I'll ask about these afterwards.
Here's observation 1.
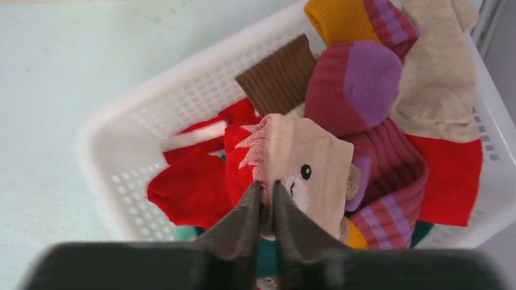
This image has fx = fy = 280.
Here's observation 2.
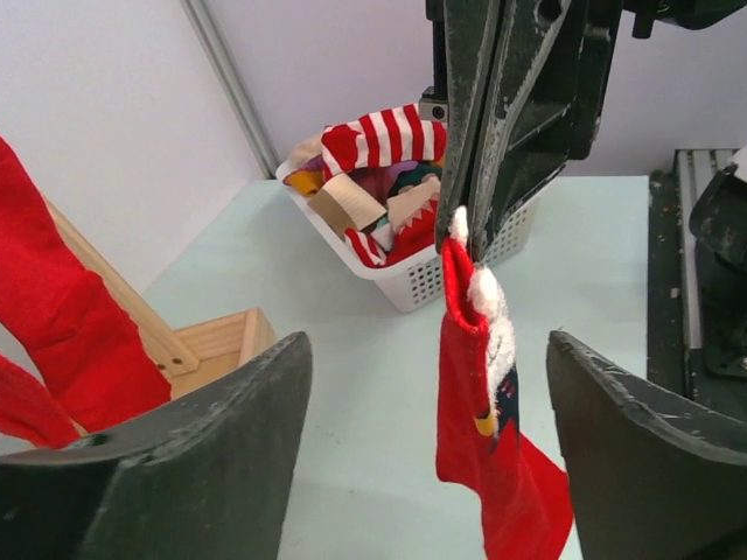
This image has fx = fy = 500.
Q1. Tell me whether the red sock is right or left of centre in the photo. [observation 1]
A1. Right.

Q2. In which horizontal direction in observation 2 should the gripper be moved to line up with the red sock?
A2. Left.

